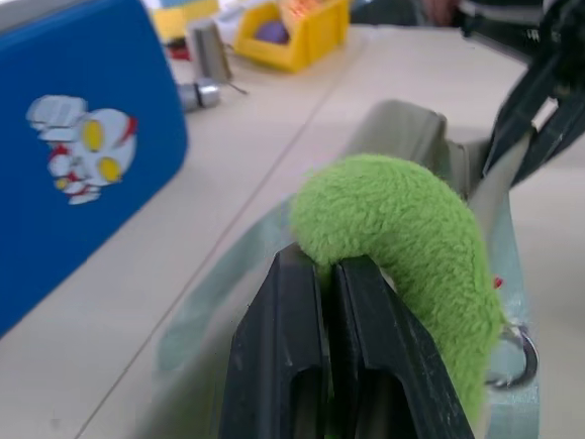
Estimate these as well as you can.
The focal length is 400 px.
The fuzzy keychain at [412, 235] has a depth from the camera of 8.5cm.
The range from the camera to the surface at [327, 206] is 8.4cm.
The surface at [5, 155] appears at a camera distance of 27.0cm.
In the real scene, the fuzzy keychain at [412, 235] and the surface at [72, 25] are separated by 32.2cm, point to point.
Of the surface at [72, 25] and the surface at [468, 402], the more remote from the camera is the surface at [72, 25].
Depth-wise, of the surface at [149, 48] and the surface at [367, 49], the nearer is the surface at [149, 48].
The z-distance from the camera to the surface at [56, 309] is 32.0cm.
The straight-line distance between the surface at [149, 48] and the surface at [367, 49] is 39.6cm.
